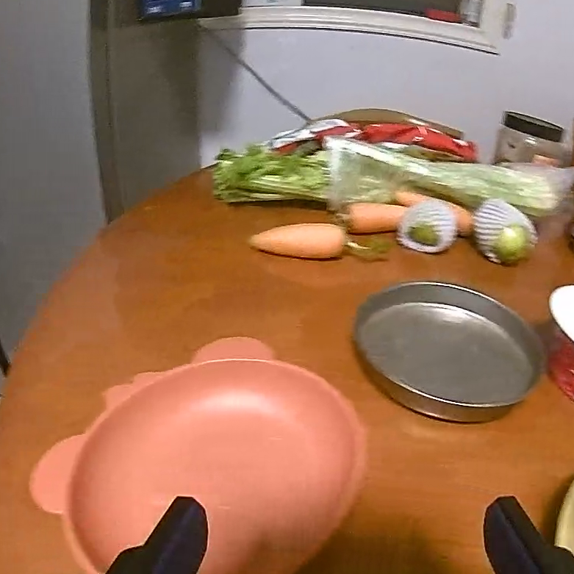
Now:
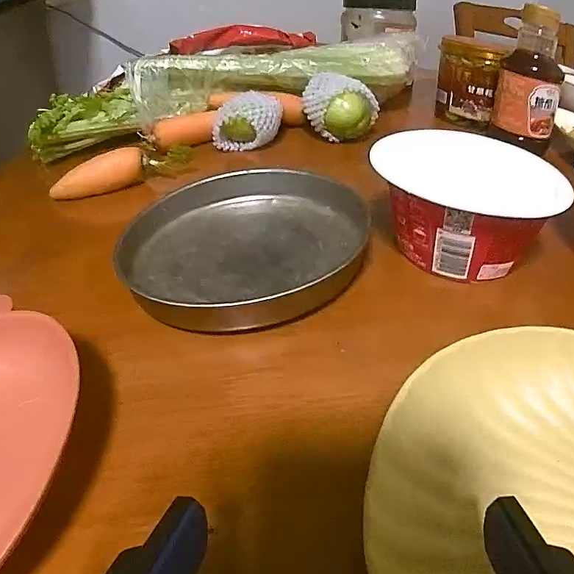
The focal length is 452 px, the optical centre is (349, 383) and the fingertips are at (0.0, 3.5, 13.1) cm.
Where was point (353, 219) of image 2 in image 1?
[521, 346]
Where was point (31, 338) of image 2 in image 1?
[299, 385]
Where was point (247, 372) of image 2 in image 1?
[450, 455]
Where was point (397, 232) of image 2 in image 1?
[555, 365]
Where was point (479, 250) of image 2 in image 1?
out of view
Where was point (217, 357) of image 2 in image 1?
[428, 436]
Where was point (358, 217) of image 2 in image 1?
[526, 346]
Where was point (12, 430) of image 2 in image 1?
[277, 457]
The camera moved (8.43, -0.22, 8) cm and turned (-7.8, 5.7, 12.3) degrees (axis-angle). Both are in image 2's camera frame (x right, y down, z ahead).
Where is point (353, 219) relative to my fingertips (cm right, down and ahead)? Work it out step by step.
Same point in image 1: (521, 346)
Lens distortion: too large to triangulate
Estimated depth ~ 24.5 cm
Right of the camera ~ 0.2 cm
Down from the camera ~ -9.4 cm
Offset = (right, down, depth) - fingertips = (0.2, -9.4, 24.5) - (0.0, 3.5, 13.1) = (0.2, -12.9, 11.4) cm
If I closed now, would that point be between the fingertips? no
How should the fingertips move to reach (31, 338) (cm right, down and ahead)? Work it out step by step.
Same point in image 1: (299, 385)
Lens distortion: too large to triangulate
Estimated depth ~ 16.2 cm
Right of the camera ~ -13.9 cm
Down from the camera ~ -2.0 cm
Offset = (right, down, depth) - fingertips = (-13.9, -2.0, 16.2) - (0.0, 3.5, 13.1) = (-13.9, -5.5, 3.1) cm
If I closed now, would that point be between the fingertips? no
